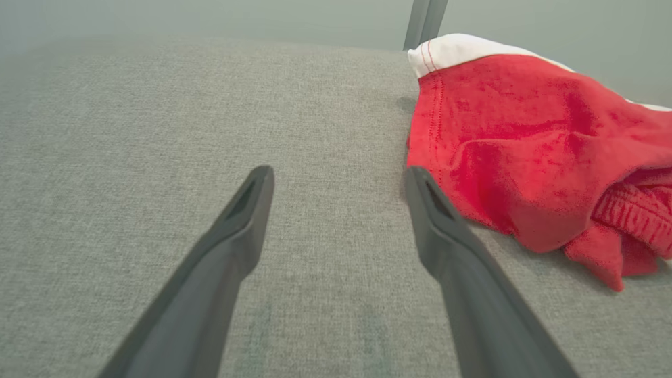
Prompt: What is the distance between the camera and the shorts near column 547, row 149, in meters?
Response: 0.172 meters

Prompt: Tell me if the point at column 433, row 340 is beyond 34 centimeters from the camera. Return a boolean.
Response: false

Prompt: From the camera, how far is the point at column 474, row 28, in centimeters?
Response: 66.1 centimeters

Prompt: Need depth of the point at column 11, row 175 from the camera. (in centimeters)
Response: 18.9 centimeters

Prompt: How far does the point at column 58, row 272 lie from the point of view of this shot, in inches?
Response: 6.0 inches

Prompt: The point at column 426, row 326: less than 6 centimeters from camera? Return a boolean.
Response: false

